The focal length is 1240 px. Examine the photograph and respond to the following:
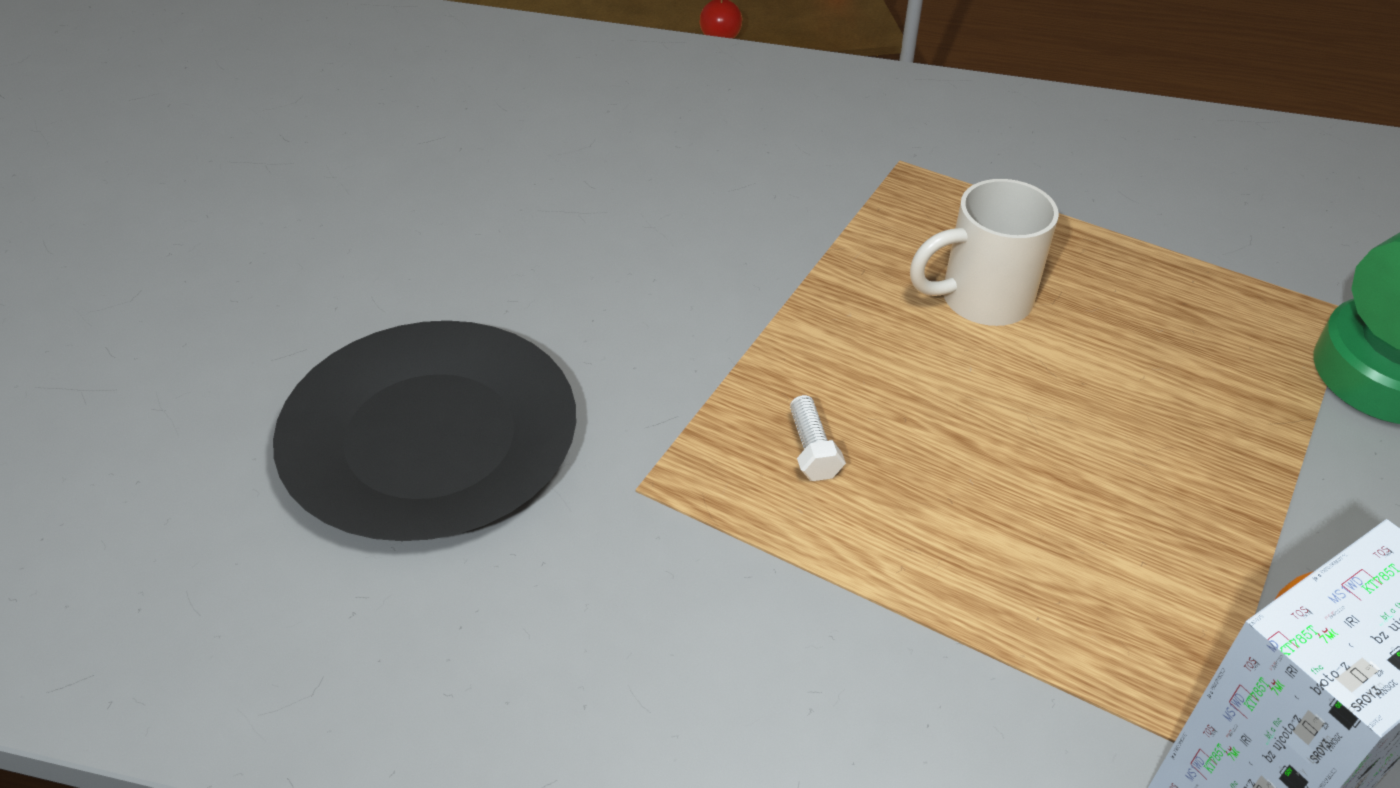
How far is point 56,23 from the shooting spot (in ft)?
3.75

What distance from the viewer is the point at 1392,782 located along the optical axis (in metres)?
0.64

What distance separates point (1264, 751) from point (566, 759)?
1.090 ft

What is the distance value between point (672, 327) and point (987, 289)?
219mm

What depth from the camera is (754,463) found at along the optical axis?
0.78 meters

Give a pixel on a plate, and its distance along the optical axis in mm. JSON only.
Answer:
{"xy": [424, 430], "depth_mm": 793}

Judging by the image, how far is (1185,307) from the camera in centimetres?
89.0

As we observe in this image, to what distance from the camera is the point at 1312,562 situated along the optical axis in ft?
2.42

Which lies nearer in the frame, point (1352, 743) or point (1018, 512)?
point (1352, 743)

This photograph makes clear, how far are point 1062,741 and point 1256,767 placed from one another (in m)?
0.12

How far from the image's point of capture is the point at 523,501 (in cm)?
74.0

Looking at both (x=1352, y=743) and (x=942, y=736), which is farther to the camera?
(x=942, y=736)

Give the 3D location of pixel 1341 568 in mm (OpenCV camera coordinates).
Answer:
(276, 75, 532)

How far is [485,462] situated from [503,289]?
16.9cm

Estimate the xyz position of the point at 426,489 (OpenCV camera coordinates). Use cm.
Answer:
(-16.8, 5.9, 76.0)

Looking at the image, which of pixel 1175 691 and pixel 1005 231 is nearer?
pixel 1175 691

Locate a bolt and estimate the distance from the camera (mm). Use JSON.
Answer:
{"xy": [815, 442], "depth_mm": 768}

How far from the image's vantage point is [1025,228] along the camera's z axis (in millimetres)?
878

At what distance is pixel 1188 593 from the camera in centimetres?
71.7
